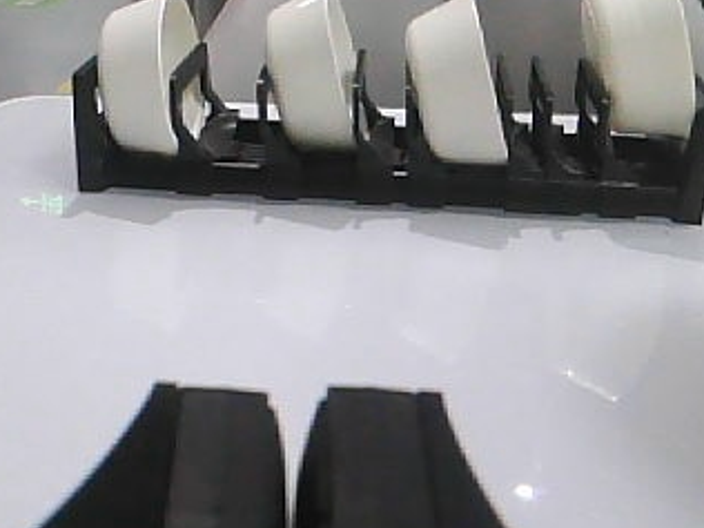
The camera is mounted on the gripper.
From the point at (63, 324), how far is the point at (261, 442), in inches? 18.4 in
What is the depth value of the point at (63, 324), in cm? 54.9 cm
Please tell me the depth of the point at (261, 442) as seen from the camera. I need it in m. 0.103 m
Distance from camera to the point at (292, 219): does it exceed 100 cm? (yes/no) no
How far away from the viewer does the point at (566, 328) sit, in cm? 56.8 cm
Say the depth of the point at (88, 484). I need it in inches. 3.7 in
